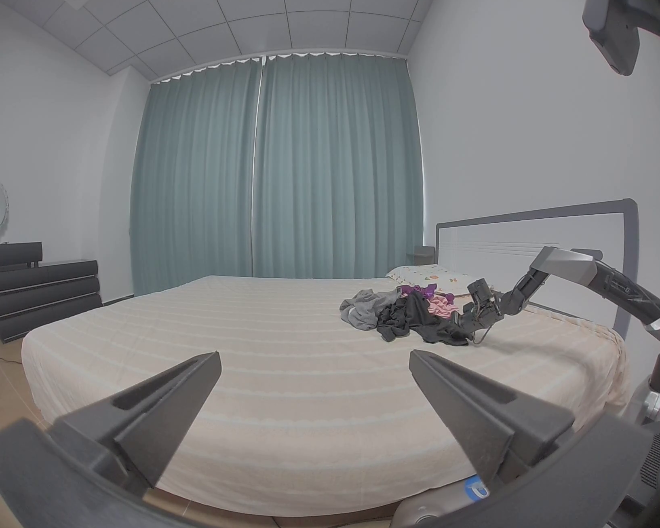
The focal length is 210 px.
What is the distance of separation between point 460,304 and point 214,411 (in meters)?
1.05

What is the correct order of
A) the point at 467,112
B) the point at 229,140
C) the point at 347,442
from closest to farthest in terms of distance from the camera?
the point at 347,442
the point at 467,112
the point at 229,140

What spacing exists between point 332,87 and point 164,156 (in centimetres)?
203.7

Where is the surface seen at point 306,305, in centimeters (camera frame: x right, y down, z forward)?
(-10.6, 19.5, 96.4)

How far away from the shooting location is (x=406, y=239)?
6.644ft

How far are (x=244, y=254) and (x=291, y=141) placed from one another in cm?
121.6

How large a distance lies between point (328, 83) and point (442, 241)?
6.511 ft

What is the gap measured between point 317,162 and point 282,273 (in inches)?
44.41

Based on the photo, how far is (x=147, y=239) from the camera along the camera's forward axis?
6.192 ft

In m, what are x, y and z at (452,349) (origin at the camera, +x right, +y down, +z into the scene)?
(0.354, 0.247, 0.536)

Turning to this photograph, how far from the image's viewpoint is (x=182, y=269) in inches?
76.40

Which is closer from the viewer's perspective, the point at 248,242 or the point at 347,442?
the point at 347,442

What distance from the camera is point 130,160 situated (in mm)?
1682

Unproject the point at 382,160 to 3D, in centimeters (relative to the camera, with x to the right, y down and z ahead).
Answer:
(53.6, -102.0, 191.4)

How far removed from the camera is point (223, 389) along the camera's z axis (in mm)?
361

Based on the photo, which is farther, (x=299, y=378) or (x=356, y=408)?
(x=299, y=378)

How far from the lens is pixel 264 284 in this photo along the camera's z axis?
4.712 feet

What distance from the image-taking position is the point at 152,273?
1.94 meters

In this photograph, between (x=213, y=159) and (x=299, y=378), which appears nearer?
(x=299, y=378)

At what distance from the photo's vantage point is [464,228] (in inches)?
52.13

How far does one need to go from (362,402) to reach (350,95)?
250.0 cm

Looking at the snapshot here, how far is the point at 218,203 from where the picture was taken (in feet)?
6.15

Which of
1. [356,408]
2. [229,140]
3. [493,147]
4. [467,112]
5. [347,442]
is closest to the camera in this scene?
[347,442]
